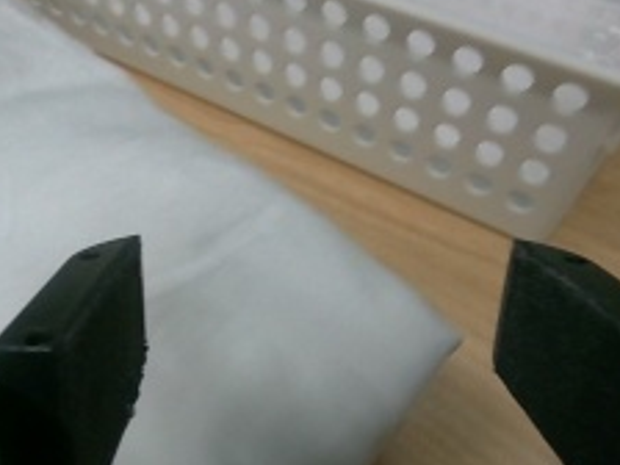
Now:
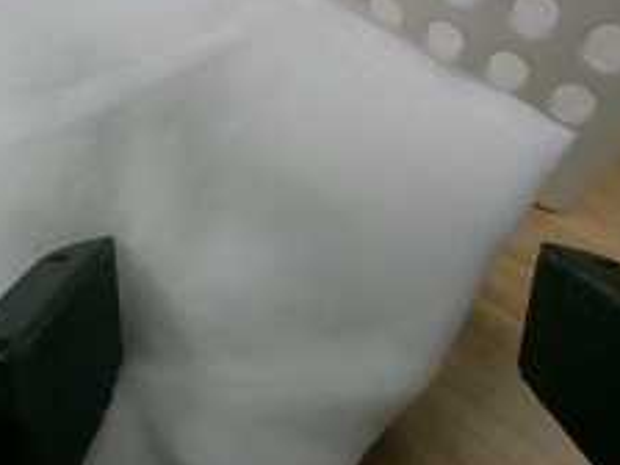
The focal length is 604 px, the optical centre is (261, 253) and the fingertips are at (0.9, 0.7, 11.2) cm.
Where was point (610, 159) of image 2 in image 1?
[566, 203]
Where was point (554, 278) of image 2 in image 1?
[524, 272]
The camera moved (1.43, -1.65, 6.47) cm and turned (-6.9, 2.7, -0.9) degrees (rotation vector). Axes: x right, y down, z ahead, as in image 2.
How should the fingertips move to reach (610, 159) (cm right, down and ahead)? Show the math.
In image 1: (566, 203)
Lens distortion: small
Corrected for the turn = (566, 203) rotated by (6.9, -2.7, 0.9) degrees = (537, 135)
Shift in x = 537 − 610 = -73 px
Pixels from centre = 537 − 261 = 276 px
Depth = (focal length × move right − pixels from centre × move ahead) / shift = (604 × 1.43 − 276 × 6.47) / (-73) = (863.72 − 1785.72) / (-73) = -922 / (-73) = 12.6 cm
Right of the camera = (x − centre x) × depth / focal length = (610 − 261) × 12.6 / 604 = 7.3 cm
Down from the camera = (y − centre y) × depth / focal length = (159 − 253) × 12.6 / 604 = -2.0 cm
From the fingertips = (right, down, depth) − fingertips = (7.3, -2.0, 12.6) − (0.9, 0.7, 11.2) = (6.4, -2.7, 1.4) cm
Between the fingers? no
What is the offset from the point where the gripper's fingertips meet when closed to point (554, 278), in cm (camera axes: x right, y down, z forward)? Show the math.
In image 1: (524, 272)
Lens distortion: small
Corrected for the turn = (524, 272) rotated by (6.9, -2.7, 0.9) degrees = (492, 203)
Shift in y = 203 − 278 = -75 px
Pixels from centre = 203 − 253 = -50 px
Depth = (focal length × move down − pixels from centre × move ahead) / shift = (604 × (-1.65) − (-50) × 6.47) / (-75) = (-996.6 − (-323.5)) / (-75) = -673.1 / (-75) = 9.0 cm
Right of the camera = (x − centre x) × depth / focal length = (554 − 261) × 9.0 / 604 = 4.4 cm
Down from the camera = (y − centre y) × depth / focal length = (278 − 253) × 9.0 / 604 = 0.4 cm
From the fingertips = (right, down, depth) − fingertips = (4.4, 0.4, 9.0) − (0.9, 0.7, 11.2) = (3.5, -0.3, -2.2) cm
Between the fingers? maybe
